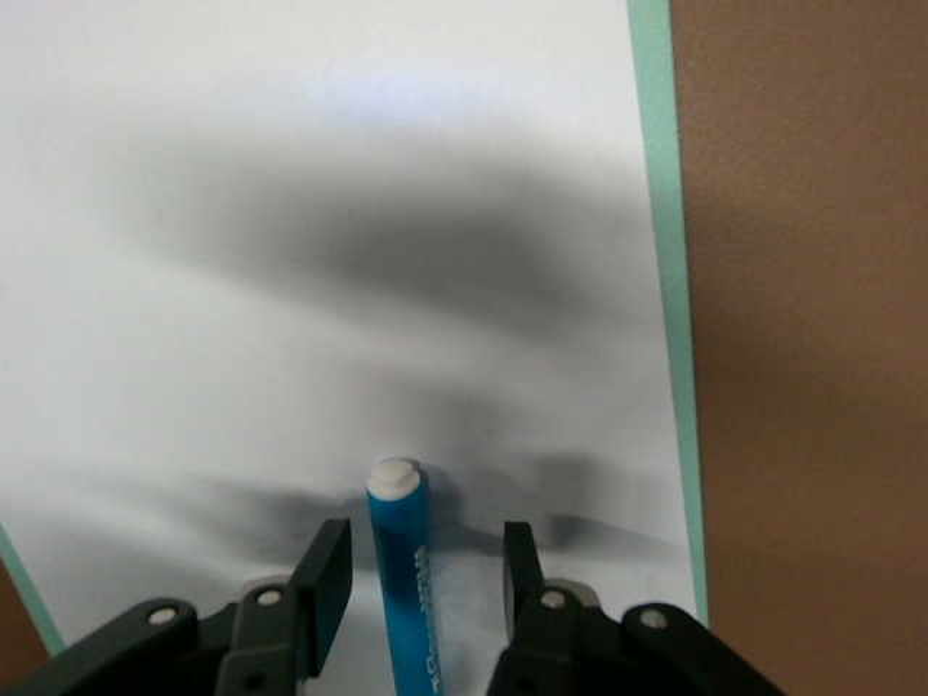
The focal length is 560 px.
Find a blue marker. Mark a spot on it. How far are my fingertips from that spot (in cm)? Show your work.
Where the fingertips would meet: at (430, 555), depth ≈ 16.4 cm
Blue marker: at (399, 557), depth ≈ 15.9 cm
Ahead = object depth - fingertip depth = 15.9 - 16.4 = -0.5 cm
Right of the fingertips ≈ -0.9 cm
Down from the fingertips ≈ -0.1 cm
Total distance = √(ahead² + right² + down²) = √((-0.5)² + (-0.9)² + (-0.1)²) = 1.0 cm
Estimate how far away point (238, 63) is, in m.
0.134
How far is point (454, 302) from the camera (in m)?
0.150
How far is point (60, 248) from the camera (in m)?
0.148
